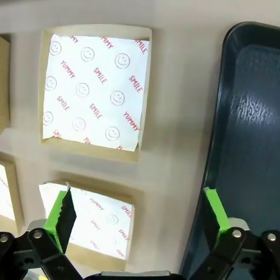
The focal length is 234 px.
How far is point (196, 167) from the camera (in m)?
0.27
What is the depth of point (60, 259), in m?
0.08
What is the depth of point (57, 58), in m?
0.27
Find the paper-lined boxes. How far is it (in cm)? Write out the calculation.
Position in the image: (96, 89)
Edges: (88, 154), (97, 24)
Size in the image = sqrt((97 - 88)**2 + (154 - 24)**2) = 130 px
True size ~ 15.7 cm
Depth = focal length * true size / size in the image = 234 * 15.7 / 130 = 28.3 cm
